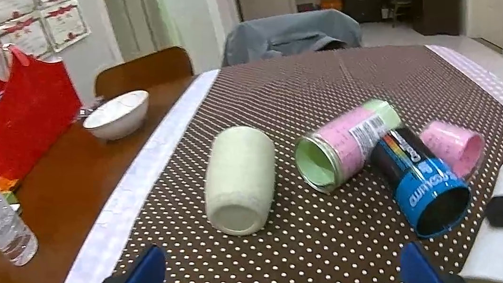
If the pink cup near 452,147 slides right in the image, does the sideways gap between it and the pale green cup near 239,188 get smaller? No
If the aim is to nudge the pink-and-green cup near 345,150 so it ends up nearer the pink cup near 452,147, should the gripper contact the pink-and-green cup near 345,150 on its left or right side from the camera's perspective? Left
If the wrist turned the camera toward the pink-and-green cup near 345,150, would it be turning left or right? Right
